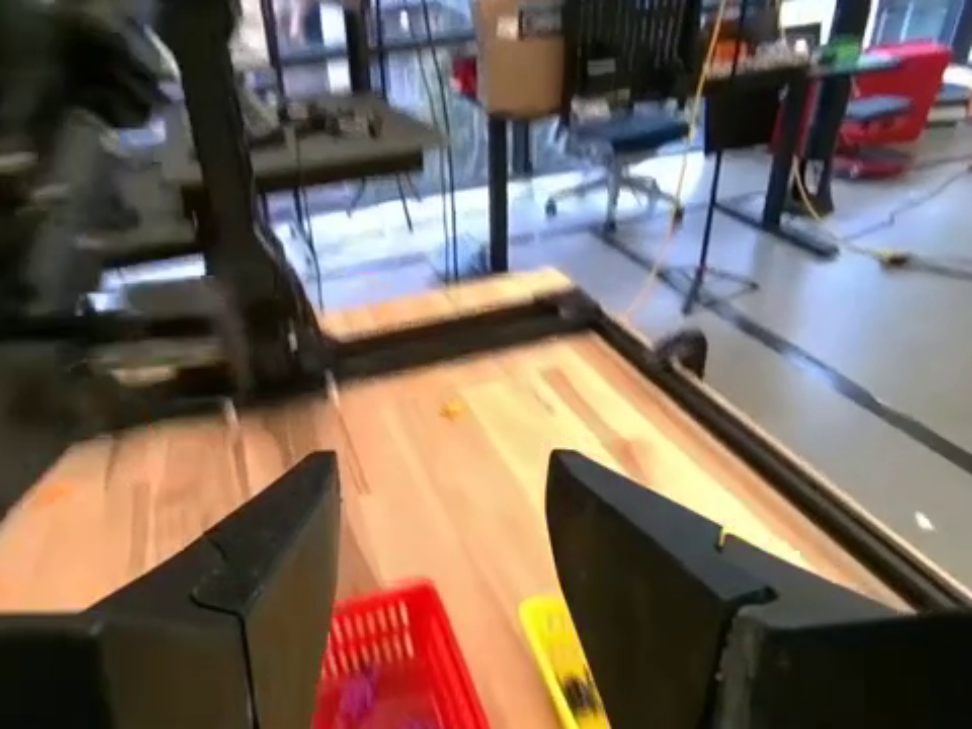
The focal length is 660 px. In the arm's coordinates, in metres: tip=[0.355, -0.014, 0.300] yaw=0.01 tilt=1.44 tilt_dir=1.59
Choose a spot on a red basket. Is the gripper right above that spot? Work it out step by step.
Red basket: at (379, 649)
Going straight down, the gripper lands: below the picture
Error right in the picture ≈ -0.046 m
Error up in the picture ≈ 0.192 m
Picture right, in the arm's axes = (cos(yaw), sin(yaw)) = (cos(0.01), sin(0.01)) = (1.000, 0.010)
Picture up, in the arm's axes = (-sin(yaw), cos(yaw)) = (-0.010, 1.000)
Move = error right × picture right + error up × picture up = -0.046 × (1.000, 0.010) + 0.192 × (-0.010, 1.000) = (-0.048, 0.192) m
New position = tip + move = (0.355, -0.014) + (-0.048, 0.192) = (0.307, 0.178) m
Length of the move = √((-0.048)² + 0.192²) = 0.198 m
Lined up (within 0.02 m)? 0.198 ≥ 0.02, so no
